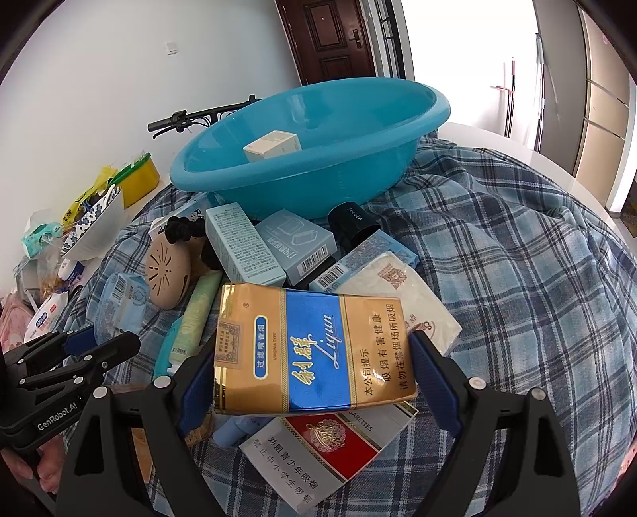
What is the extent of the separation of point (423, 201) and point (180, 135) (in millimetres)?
1329

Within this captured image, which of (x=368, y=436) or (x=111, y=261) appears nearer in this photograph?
(x=368, y=436)

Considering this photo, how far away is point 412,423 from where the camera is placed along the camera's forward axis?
116mm

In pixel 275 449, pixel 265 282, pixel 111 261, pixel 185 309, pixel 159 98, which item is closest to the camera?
pixel 275 449

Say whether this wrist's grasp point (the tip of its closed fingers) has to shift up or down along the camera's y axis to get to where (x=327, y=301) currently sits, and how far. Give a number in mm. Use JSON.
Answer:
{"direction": "up", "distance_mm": 21}

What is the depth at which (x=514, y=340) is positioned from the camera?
11.8 centimetres

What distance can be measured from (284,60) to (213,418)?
3.813 m

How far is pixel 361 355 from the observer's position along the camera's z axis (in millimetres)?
97

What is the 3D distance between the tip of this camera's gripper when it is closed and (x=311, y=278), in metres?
0.057

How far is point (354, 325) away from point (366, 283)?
0.041 metres

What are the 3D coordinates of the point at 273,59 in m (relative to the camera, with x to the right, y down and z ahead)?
(-0.528, -2.508, 2.150)

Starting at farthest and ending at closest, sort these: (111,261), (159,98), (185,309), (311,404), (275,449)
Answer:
1. (159,98)
2. (111,261)
3. (185,309)
4. (275,449)
5. (311,404)

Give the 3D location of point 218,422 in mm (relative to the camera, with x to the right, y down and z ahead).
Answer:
(-70, 112, 137)

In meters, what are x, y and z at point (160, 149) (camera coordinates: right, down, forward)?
(-0.755, -0.559, 0.902)

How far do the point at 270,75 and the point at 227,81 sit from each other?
3.370ft

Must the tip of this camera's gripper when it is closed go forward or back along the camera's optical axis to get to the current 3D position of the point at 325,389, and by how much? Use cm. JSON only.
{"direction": "back", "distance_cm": 4.3}

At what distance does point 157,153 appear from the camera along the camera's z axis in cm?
89.1

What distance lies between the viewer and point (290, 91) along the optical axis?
0.355 metres

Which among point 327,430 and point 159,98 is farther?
point 159,98

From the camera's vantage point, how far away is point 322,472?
0.092m

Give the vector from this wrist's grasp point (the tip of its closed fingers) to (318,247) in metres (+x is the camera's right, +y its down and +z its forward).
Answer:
(0.000, -0.050, 0.046)

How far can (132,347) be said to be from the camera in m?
0.136

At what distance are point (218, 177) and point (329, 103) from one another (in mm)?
299

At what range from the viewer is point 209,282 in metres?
0.217

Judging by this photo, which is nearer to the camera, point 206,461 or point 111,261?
point 206,461

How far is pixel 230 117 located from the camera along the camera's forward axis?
0.339 meters

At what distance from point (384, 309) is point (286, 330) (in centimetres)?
4.8
